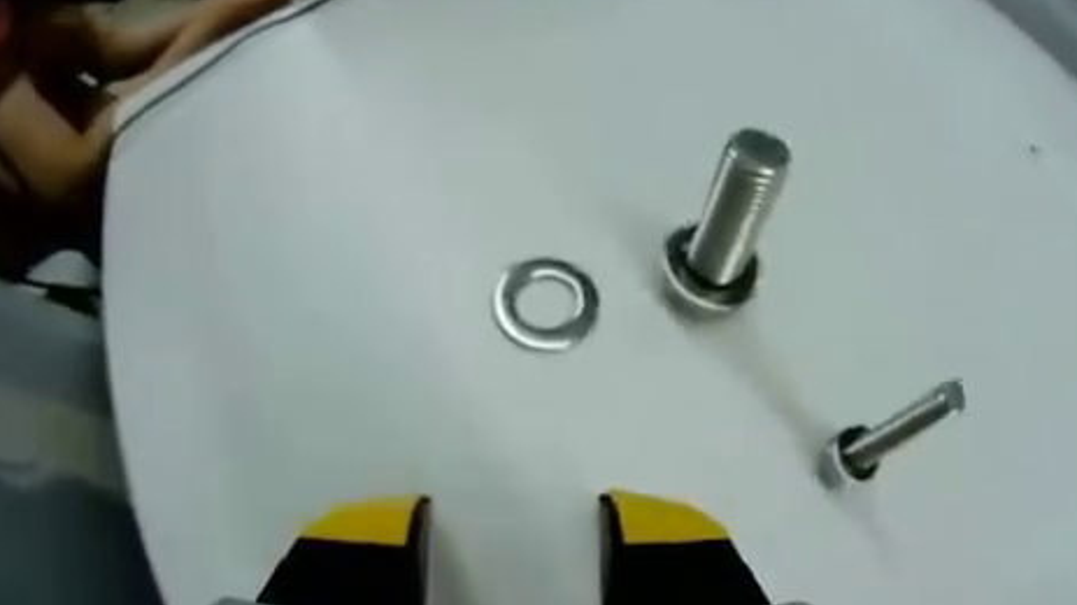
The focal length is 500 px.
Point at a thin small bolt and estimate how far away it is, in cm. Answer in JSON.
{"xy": [892, 431], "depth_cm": 10.1}
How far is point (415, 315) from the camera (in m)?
0.175
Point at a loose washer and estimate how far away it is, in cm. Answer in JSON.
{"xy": [547, 301], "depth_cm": 17.3}
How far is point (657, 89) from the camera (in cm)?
23.9
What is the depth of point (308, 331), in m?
0.174
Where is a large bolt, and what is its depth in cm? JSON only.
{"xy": [733, 222], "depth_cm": 13.3}
